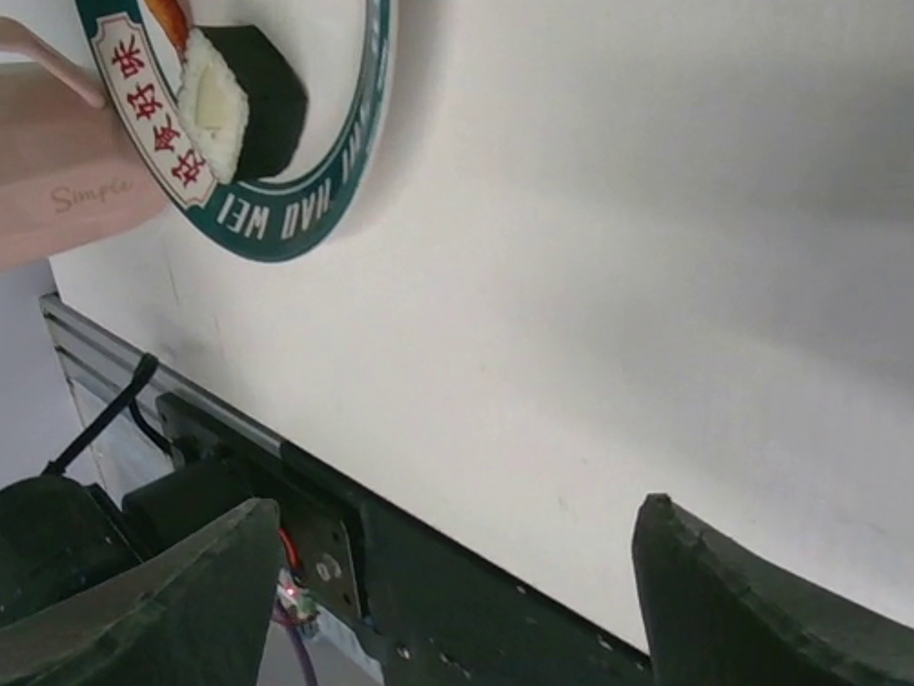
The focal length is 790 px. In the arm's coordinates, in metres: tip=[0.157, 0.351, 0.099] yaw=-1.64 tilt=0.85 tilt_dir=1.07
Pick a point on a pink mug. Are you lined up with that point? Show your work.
Pink mug: pixel (0, 173)
Spot straight below the gripper: (700, 366)
Error right in the picture ≈ -0.257 m
Error up in the picture ≈ 0.015 m
Picture right, in the arm's axes = (cos(yaw), sin(yaw)) = (cos(-1.64), sin(-1.64)) = (-0.069, -0.998)
Picture up, in the arm's axes = (-sin(yaw), cos(yaw)) = (0.998, -0.069)
Move = error right * picture right + error up * picture up = -0.257 * (-0.069, -0.998) + 0.015 * (0.998, -0.069) = (0.033, 0.255) m
Goal = tip + move = (0.157, 0.351) + (0.033, 0.255) = (0.190, 0.606) m
Length of the move = sqrt(0.033^2 + 0.255^2) = 0.257 m
Lined up (within 0.02 m)? 0.257 >= 0.02, so no
